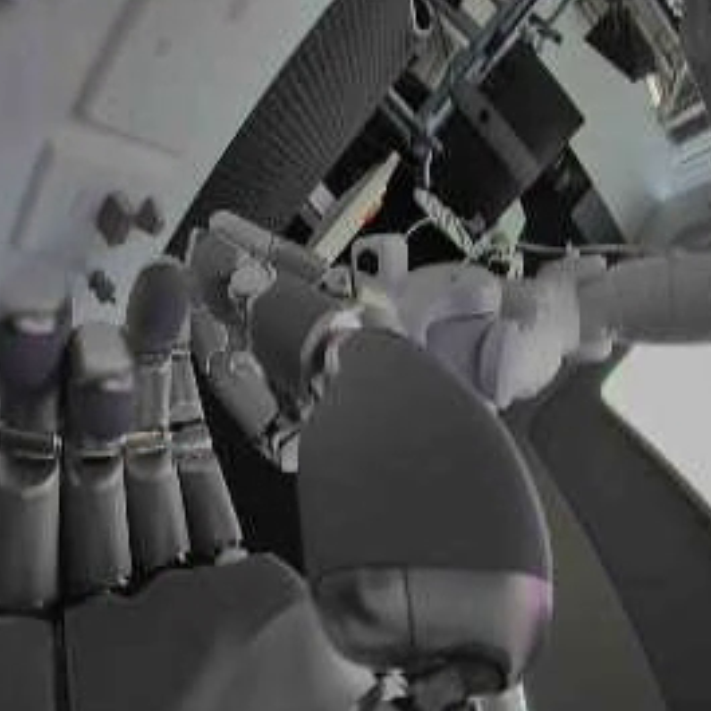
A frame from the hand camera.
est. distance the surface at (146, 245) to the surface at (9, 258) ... 13.6 centimetres
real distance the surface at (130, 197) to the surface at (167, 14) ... 10.3 centimetres
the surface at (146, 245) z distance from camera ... 25.4 centimetres
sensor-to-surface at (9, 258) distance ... 12.2 centimetres
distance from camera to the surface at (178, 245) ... 30.9 centimetres
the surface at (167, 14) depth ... 11.7 centimetres
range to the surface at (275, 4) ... 18.0 centimetres
